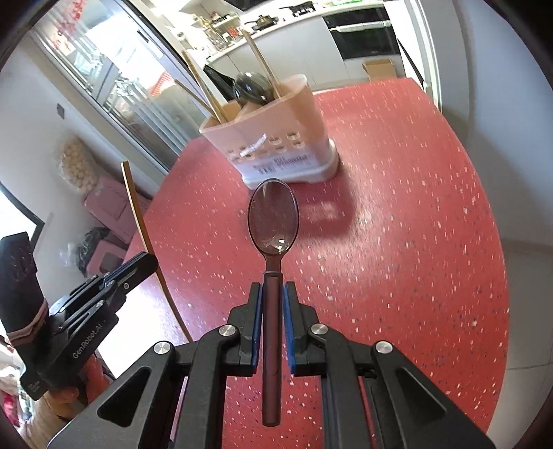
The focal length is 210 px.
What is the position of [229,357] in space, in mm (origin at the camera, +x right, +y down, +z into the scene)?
(-15, 44, 67)

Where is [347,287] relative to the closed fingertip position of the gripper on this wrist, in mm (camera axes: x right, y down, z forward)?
(72, 13, 60)

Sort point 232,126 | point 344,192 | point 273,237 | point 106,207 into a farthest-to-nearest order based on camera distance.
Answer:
point 106,207, point 344,192, point 232,126, point 273,237

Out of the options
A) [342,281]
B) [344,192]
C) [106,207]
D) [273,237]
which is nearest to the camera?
[273,237]

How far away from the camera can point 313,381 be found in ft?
0.513

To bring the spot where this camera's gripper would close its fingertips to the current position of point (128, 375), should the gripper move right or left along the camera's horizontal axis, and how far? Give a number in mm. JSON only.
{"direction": "left", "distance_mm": 48}

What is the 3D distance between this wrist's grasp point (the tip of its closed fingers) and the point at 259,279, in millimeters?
116

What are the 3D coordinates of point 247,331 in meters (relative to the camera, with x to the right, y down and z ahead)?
(-0.009, 0.038, 0.079)

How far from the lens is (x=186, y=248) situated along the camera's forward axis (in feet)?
1.136

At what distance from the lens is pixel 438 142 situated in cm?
20.6

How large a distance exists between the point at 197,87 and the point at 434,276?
2.321ft

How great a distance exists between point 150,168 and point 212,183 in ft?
3.021

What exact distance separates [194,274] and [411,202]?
306 millimetres

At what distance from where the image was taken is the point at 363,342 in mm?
156

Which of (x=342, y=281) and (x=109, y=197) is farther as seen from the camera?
(x=109, y=197)

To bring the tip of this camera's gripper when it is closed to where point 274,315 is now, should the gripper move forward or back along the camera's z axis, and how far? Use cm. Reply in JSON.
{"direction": "back", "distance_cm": 2.6}

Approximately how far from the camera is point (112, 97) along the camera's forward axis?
24.42 inches

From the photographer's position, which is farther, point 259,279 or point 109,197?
point 109,197

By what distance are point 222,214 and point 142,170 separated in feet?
3.384

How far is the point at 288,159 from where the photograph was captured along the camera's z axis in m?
0.258

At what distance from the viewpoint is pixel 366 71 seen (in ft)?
3.686

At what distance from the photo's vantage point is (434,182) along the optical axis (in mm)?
188

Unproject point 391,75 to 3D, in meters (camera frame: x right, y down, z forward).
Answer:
(0.894, -1.187, 1.041)

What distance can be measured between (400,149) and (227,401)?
379mm

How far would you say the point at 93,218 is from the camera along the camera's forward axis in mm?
1115

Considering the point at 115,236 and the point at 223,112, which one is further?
the point at 115,236

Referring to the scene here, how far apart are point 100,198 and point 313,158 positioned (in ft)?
4.874
